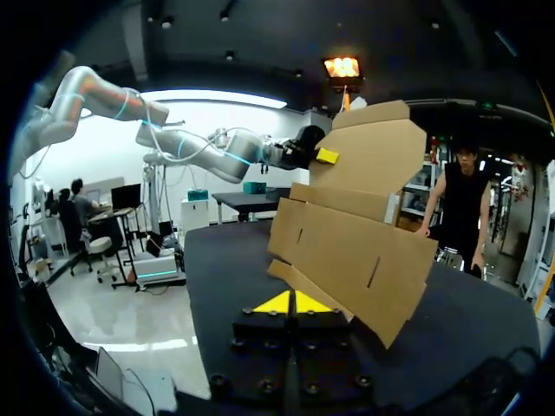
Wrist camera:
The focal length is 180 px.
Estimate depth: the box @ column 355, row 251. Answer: Approx. 0.237 m.
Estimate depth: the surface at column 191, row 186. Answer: Approx. 2.689 m.
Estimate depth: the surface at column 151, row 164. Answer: Approx. 1.213 m.
